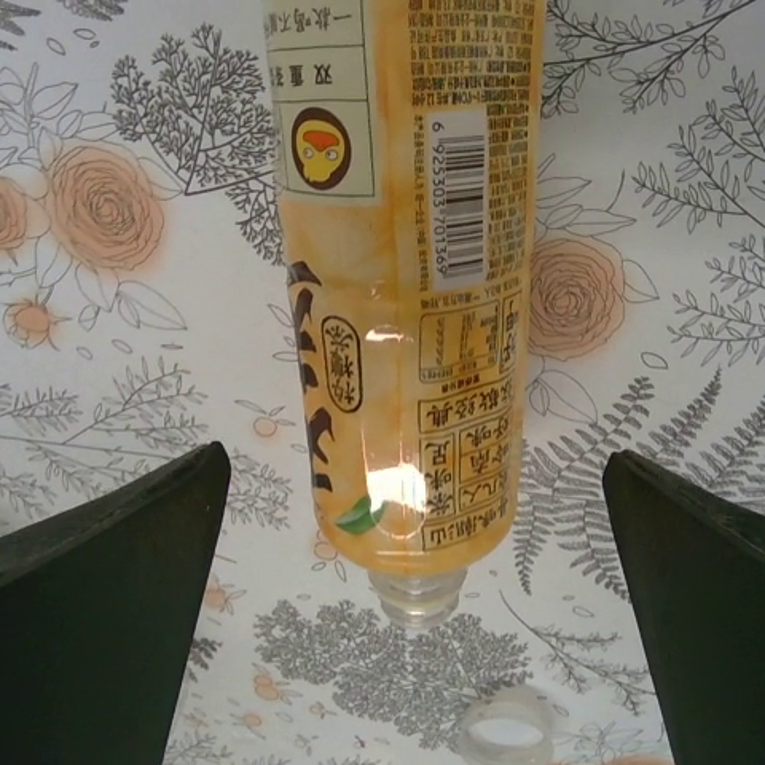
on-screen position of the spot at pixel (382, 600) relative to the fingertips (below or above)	below
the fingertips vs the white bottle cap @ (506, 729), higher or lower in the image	higher
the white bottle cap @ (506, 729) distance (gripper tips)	19.2 cm
